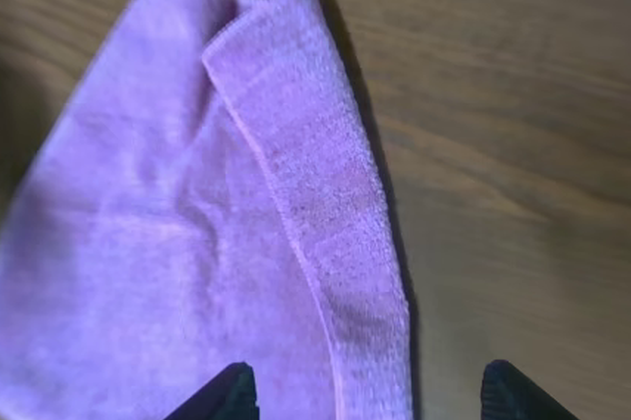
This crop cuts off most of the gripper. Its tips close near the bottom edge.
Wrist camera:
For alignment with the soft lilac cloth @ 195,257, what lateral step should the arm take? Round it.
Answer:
left: 0.10 m
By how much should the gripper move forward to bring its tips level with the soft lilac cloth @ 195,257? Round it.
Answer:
0.17 m
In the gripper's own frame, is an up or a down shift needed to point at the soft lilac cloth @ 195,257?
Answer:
down
